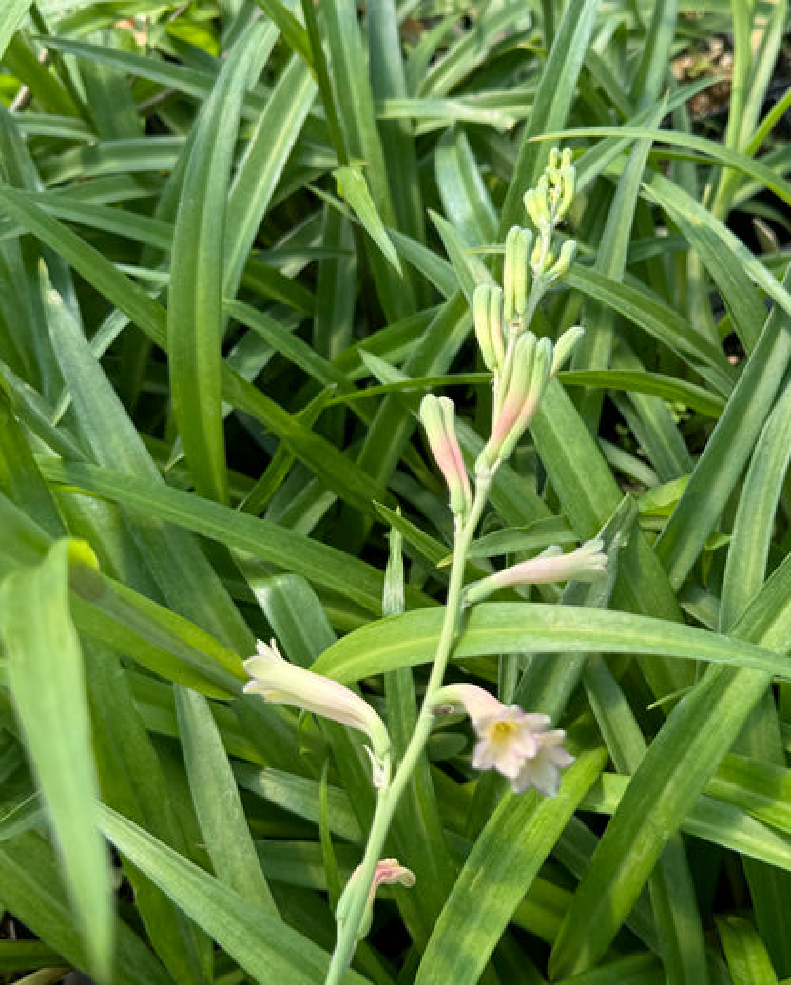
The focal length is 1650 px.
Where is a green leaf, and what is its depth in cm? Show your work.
Location: (206, 274)
Edges: (198, 491), (251, 27)
Apparent span = sqrt((251 - 198)**2 + (491 - 27)**2) = 467 px
Physical span ~ 15.2 cm
Depth = focal length * physical span / apparent span = 1650 * 15.2 / 467 = 53.7 cm
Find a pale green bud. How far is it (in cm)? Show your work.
Location: (447, 449)
Edges: (432, 394), (464, 516)
Apparent span = sqrt((464 - 432)**2 + (516 - 394)**2) = 126 px
Physical span ~ 2.9 cm
Depth = focal length * physical span / apparent span = 1650 * 2.9 / 126 = 38.0 cm
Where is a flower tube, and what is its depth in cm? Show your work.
Location: (318, 700)
Edges: (251, 656), (388, 748)
Apparent span = sqrt((388 - 251)**2 + (748 - 656)**2) = 165 px
Physical span ~ 3.7 cm
Depth = focal length * physical span / apparent span = 1650 * 3.7 / 165 = 37.0 cm
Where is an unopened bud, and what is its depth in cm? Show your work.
Location: (544, 571)
Edges: (464, 592), (605, 556)
Apparent span = sqrt((605 - 464)**2 + (592 - 556)**2) = 146 px
Physical span ~ 3.3 cm
Depth = focal length * physical span / apparent span = 1650 * 3.3 / 146 = 37.3 cm
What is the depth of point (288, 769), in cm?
49.7
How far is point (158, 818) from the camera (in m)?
0.460
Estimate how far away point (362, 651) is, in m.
0.436
